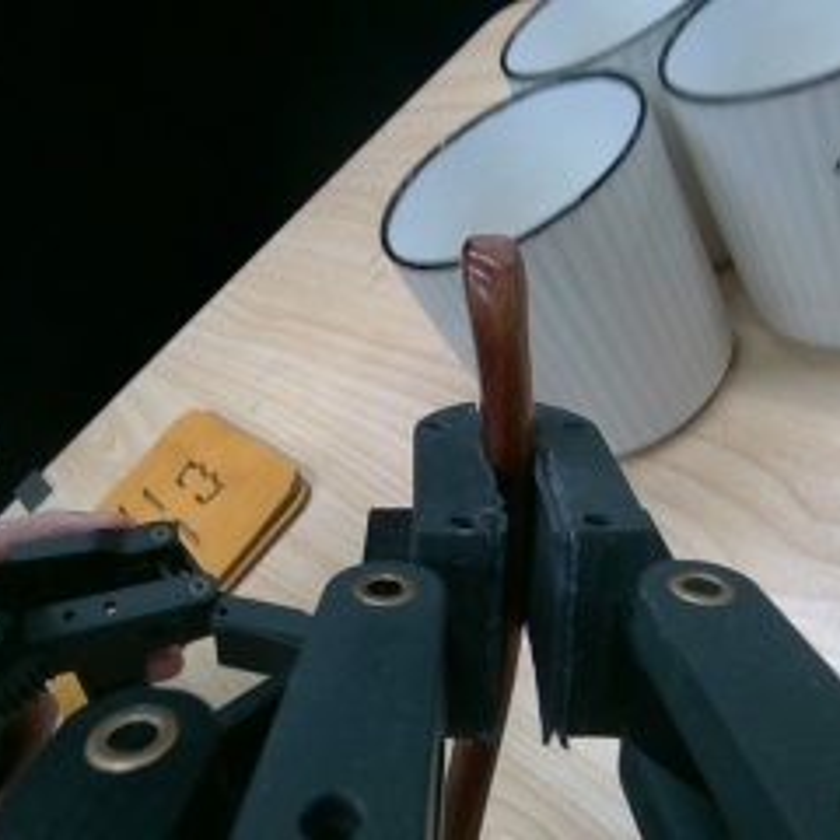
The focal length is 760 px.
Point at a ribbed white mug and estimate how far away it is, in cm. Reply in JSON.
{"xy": [547, 176], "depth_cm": 25.8}
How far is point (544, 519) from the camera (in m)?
0.086
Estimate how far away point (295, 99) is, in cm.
134.9
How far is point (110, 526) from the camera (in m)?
0.214
